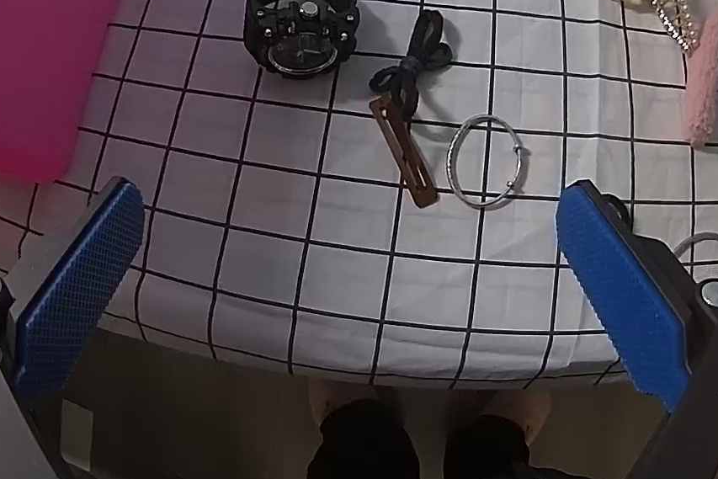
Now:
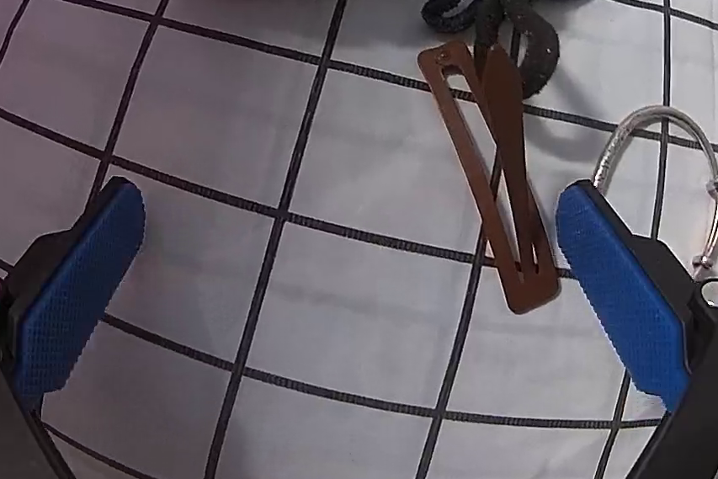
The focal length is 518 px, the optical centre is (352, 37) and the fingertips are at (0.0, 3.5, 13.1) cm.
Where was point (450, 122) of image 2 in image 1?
[383, 130]
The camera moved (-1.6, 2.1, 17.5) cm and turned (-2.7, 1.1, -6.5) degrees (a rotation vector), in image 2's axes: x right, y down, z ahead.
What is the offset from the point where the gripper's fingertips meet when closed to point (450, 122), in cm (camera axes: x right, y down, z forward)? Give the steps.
Same point in image 1: (383, 130)
Lens distortion: small
Without the rotation = (383, 130) rotated by (2.7, -1.1, 6.5) degrees = (364, 107)
Shift in x = 364 - 450 = -86 px
Pixels from centre = 364 - 352 = 12 px
Depth = (focal length * move right - pixels from centre * move ahead) / shift = (518 * (-1.6) - 12 * 17.5) / (-86) = (-828.8 - 210) / (-86) = -1038.8 / (-86) = 12.1 cm
Right of the camera = (x - centre x) * depth / focal length = (450 - 352) * 12.1 / 518 = 2.3 cm
Down from the camera = (y - centre y) * depth / focal length = (122 - 37) * 12.1 / 518 = 2.0 cm
Offset = (right, down, depth) - fingertips = (2.3, 2.0, 12.1) - (0.0, 3.5, 13.1) = (2.3, -1.5, -1.0) cm
Between the fingers? maybe
